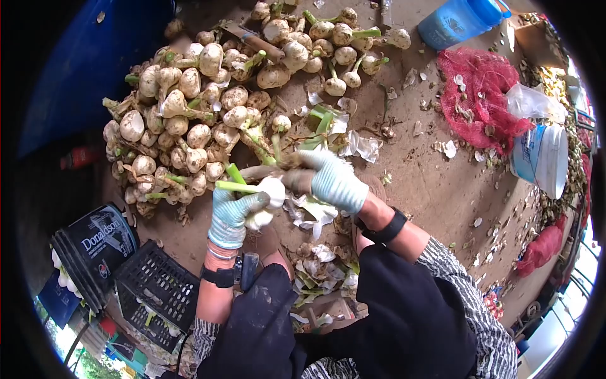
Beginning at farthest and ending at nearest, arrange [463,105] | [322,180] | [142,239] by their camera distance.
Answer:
[142,239] > [463,105] > [322,180]

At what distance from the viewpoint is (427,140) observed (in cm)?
42.7

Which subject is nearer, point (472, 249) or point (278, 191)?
point (278, 191)

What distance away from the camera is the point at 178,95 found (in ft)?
0.780

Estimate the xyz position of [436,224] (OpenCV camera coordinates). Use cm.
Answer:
(39.6, 8.5, 51.1)

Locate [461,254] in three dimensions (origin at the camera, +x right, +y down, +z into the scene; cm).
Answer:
(59.5, 22.1, 56.5)

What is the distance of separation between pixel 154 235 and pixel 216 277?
473 millimetres

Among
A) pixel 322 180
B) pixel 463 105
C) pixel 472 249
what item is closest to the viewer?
pixel 322 180

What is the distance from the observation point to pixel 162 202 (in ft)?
1.491

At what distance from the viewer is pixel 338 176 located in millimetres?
251

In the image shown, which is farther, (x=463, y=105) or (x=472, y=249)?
(x=472, y=249)

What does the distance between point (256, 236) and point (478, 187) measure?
71.7cm

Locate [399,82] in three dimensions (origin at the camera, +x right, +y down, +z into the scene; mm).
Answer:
(219, -282, 377)

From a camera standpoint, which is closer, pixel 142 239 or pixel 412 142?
pixel 412 142

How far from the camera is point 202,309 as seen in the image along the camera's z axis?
0.809ft

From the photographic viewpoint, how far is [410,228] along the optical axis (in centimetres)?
26.2

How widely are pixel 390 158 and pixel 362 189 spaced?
243mm

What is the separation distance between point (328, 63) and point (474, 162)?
20.51 inches

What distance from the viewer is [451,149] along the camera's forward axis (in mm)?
426

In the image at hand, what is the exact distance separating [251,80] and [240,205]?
0.895ft

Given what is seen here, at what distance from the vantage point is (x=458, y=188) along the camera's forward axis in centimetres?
47.3

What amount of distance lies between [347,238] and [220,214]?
0.352 metres

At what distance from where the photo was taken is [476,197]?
48.6cm
